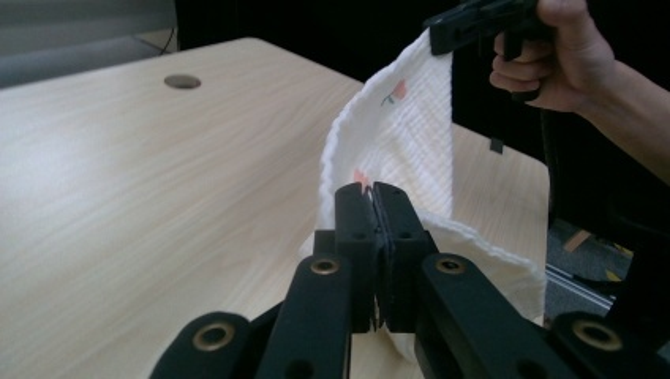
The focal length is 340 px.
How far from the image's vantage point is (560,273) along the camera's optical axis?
1.281 meters

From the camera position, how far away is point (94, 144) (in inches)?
13.69

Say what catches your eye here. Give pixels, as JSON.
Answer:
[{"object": "cloth", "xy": [403, 135]}]

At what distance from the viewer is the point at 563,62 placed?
295 mm

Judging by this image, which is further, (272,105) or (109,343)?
(272,105)

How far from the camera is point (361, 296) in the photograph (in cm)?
7.7

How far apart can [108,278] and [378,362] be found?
0.201m

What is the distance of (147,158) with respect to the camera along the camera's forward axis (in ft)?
1.146

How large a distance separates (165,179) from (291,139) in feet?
0.519

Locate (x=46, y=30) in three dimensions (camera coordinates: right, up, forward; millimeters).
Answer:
(-1052, 580, 1242)

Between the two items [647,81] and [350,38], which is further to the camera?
[350,38]

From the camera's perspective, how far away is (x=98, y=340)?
0.699 feet

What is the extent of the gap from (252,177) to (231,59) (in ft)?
1.031

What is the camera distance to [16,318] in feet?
0.698

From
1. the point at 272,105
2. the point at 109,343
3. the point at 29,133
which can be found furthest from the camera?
the point at 272,105

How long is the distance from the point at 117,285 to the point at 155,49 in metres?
2.049

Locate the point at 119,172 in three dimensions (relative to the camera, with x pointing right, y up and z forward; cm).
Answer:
(-20.6, 1.6, 32.6)

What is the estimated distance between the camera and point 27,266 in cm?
23.8
